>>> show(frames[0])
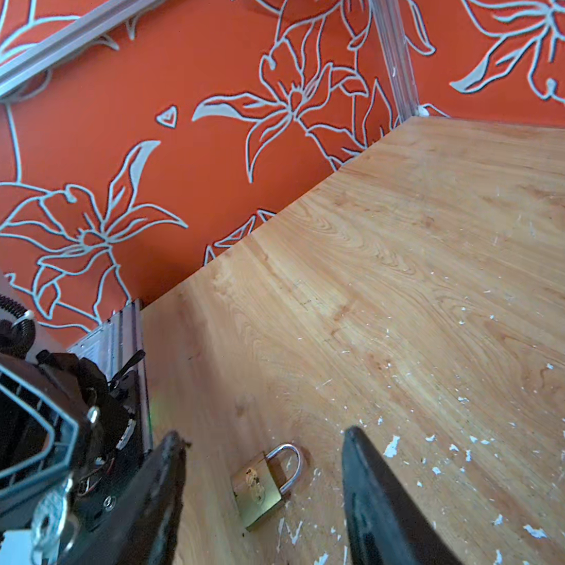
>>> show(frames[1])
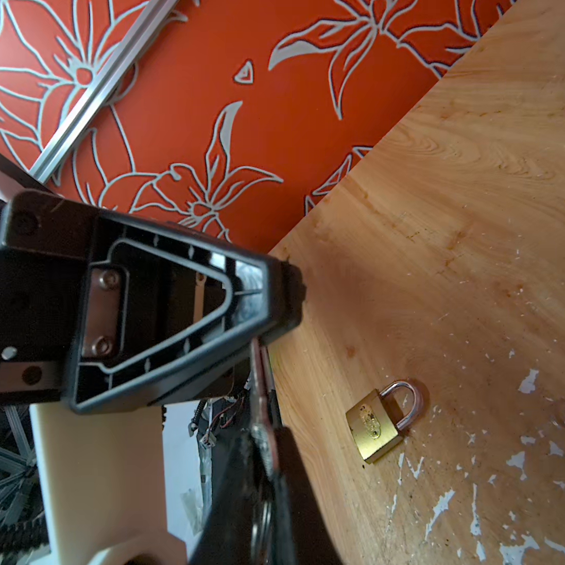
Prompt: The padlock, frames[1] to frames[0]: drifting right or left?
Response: Left.

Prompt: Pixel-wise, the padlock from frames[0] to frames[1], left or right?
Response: Right.

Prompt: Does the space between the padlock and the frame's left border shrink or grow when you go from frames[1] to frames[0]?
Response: Shrink.

